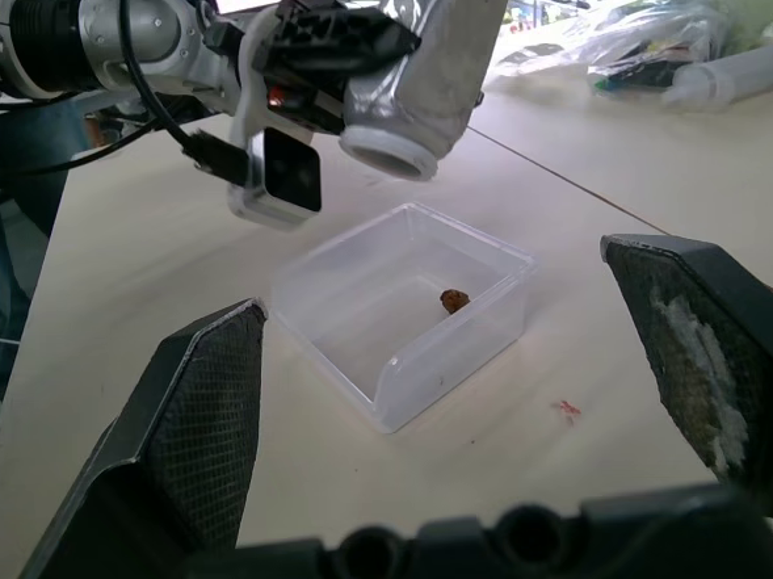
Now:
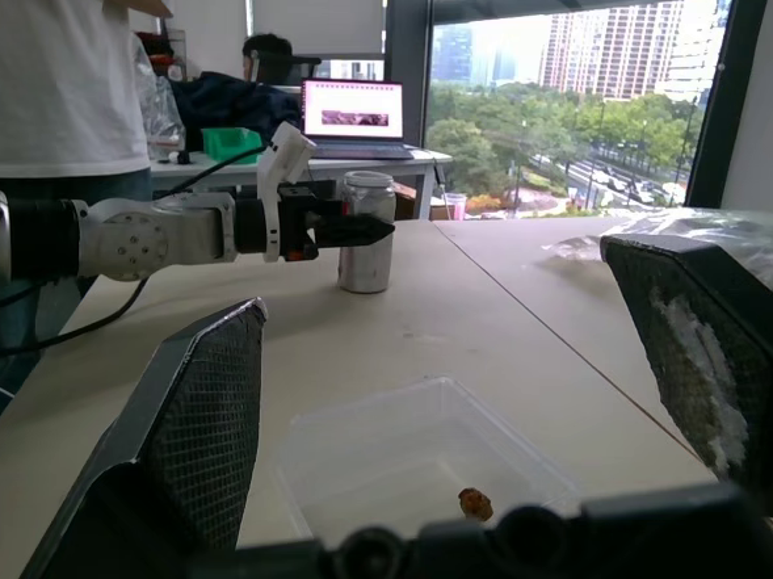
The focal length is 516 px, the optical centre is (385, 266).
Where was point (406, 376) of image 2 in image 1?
[376, 217]
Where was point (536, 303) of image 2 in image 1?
[486, 125]
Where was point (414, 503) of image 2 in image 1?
[403, 314]
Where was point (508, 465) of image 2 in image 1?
[478, 264]
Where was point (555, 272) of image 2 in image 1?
[502, 92]
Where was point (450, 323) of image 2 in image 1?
hidden
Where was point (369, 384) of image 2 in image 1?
[343, 231]
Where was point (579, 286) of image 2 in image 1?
[526, 100]
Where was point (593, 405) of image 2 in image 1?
[549, 199]
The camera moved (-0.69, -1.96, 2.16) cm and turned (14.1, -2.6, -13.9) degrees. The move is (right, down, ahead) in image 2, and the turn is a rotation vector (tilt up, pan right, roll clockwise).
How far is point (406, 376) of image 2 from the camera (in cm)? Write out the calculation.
Match in image 1: (376, 217)
Lens distortion: small
Corrected for the turn = (376, 217) rotated by (-14.1, 2.6, 13.9) degrees = (396, 346)
Disparity in y = 346 - 376 = -30 px
Pixels from centre = 346 - 266 = 80 px
Depth = (focal length * move down - pixels from centre * move ahead) / disparity = (516 * (-1.96) - 80 * 2.16) / (-30) = (-1011.36 - 172.8) / (-30) = -1184.16 / (-30) = 39.5 cm
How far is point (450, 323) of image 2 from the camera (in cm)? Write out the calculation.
Match in image 1: hidden, so can't triangulate
Estimated depth ≈ 46.6 cm
